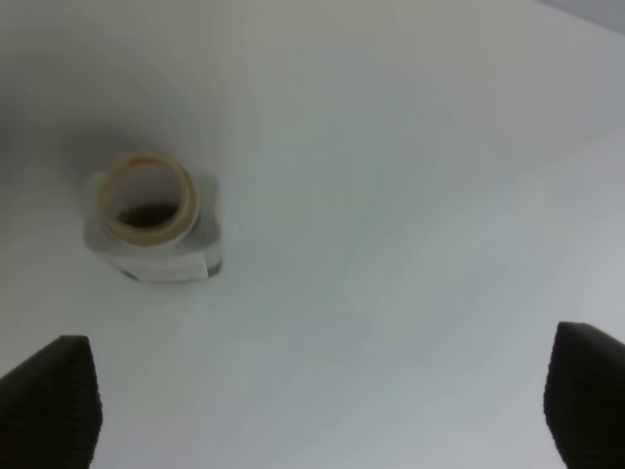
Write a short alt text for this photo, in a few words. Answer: Small white object with a tan ring on a pale surface
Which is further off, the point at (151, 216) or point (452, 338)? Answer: point (452, 338)
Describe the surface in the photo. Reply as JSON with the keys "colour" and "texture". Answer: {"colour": "pale grey", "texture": "smooth"}
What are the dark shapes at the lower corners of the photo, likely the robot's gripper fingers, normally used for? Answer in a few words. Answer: Gripping and holding objects
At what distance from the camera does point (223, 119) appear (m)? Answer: 0.401
